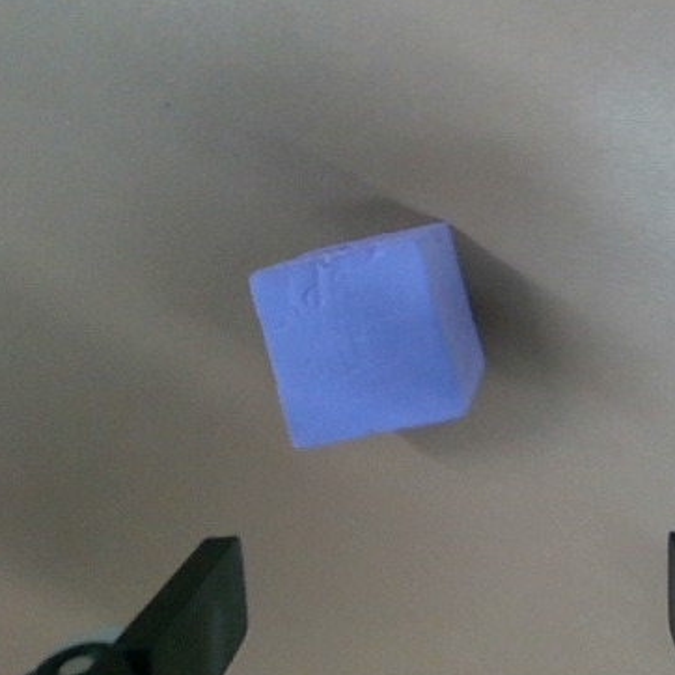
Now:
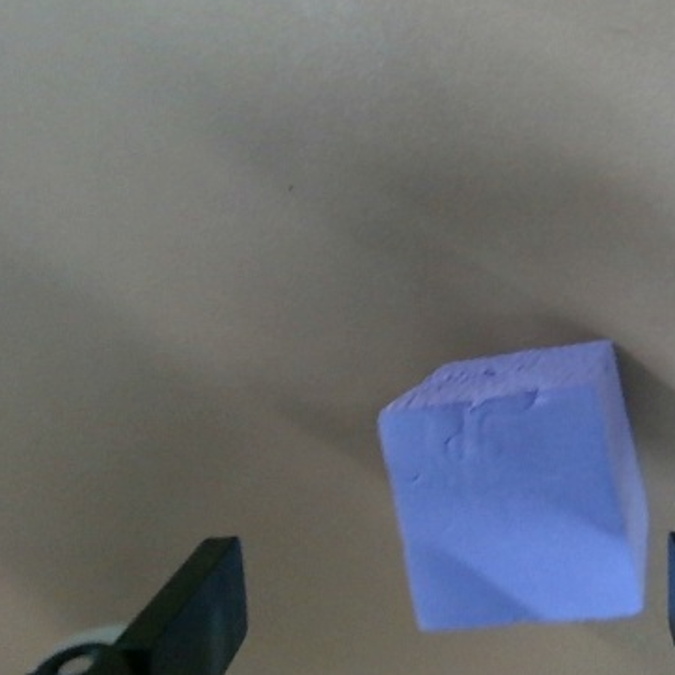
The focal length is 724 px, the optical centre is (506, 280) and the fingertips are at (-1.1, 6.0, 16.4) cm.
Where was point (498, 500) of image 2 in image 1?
[349, 337]
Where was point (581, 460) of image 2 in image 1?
[411, 300]
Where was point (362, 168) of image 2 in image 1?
[229, 86]
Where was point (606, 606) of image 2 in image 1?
[439, 413]
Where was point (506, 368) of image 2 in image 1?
[357, 244]
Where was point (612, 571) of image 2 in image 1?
[441, 386]
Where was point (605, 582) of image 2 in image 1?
[436, 396]
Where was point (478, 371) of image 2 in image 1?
[334, 248]
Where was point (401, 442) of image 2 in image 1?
[269, 297]
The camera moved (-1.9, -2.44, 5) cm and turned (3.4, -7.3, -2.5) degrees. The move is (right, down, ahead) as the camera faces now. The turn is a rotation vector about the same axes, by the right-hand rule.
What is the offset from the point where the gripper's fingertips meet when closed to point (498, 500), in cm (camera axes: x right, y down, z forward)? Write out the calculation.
Match in image 1: (349, 337)
Lens distortion: small
Without the rotation = (349, 337) rotated by (-3.4, 7.3, 2.5) degrees = (440, 374)
Parallax in y = 374 − 500 = -126 px
Pixels from centre = 374 − 280 = 94 px
Depth = (focal length × move down − pixels from centre × move ahead) / parallax = (724 × (-2.44) − 94 × 5) / (-126) = (-1766.56 − 470) / (-126) = -2236.56 / (-126) = 17.8 cm
Right of the camera = (x − centre x) × depth / focal length = (498 − 506) × 17.8 / 724 = -0.2 cm
Down from the camera = (y − centre y) × depth / focal length = (500 − 280) × 17.8 / 724 = 5.4 cm
Offset = (right, down, depth) − fingertips = (-0.2, 5.4, 17.8) − (-1.1, 6.0, 16.4) = (0.9, -0.6, 1.4) cm
Would closing now pinch that exact spot? maybe
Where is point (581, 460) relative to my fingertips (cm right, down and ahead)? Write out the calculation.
Match in image 1: (411, 300)
Lens distortion: small
Without the rotation = (411, 300) rotated by (-3.4, 7.3, 2.5) degrees = (502, 341)
Parallax in y = 341 − 460 = -119 px
Pixels from centre = 341 − 280 = 61 px
Depth = (focal length × move down − pixels from centre × move ahead) / parallax = (724 × (-2.44) − 61 × 5) / (-119) = (-1766.56 − 305) / (-119) = -2071.56 / (-119) = 17.4 cm
Right of the camera = (x − centre x) × depth / focal length = (581 − 506) × 17.4 / 724 = 1.8 cm
Down from the camera = (y − centre y) × depth / focal length = (460 − 280) × 17.4 / 724 = 4.3 cm
Offset = (right, down, depth) − fingertips = (1.8, 4.3, 17.4) − (-1.1, 6.0, 16.4) = (2.9, -1.7, 1.0) cm
Would closing now pinch that exact spot? maybe
